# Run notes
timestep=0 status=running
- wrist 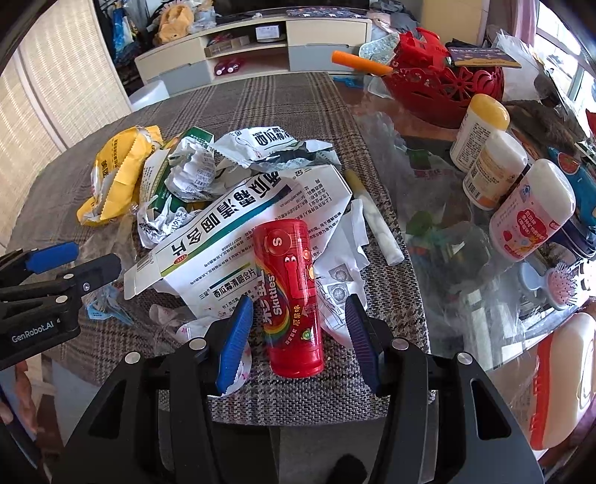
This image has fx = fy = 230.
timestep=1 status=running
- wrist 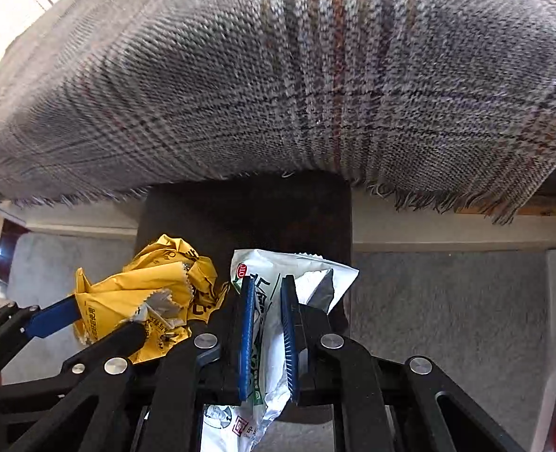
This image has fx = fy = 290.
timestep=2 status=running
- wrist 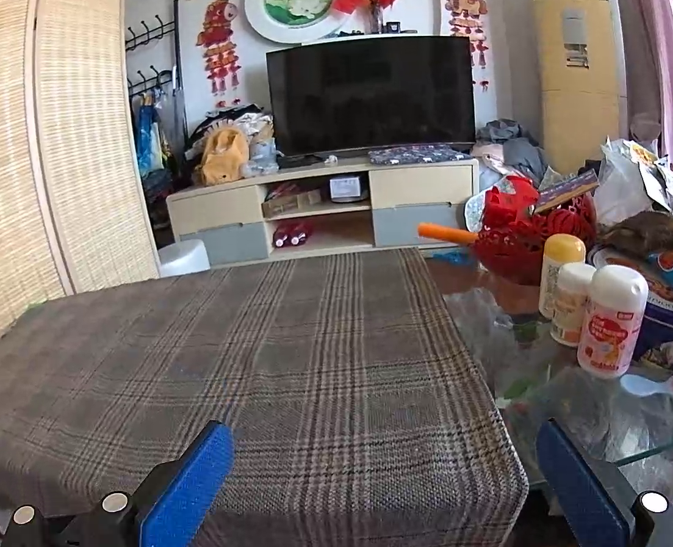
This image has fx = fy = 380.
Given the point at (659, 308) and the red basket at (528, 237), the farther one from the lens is the red basket at (528, 237).
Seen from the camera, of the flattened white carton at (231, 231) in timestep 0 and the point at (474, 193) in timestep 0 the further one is the point at (474, 193) in timestep 0.
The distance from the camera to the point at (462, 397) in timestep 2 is 0.304 m.
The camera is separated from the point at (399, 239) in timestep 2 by 1.688 m.
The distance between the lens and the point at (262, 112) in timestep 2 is 1.879 m.
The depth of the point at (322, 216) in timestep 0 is 0.140 m.
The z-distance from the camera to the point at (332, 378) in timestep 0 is 0.132 m.
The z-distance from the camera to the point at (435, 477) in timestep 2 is 0.230 m.
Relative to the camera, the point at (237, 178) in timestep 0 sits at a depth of 0.161 m.
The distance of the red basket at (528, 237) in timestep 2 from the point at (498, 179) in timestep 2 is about 1.408 m.
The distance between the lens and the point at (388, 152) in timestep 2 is 1.779 m.
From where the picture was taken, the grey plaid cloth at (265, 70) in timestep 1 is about 0.103 m away.
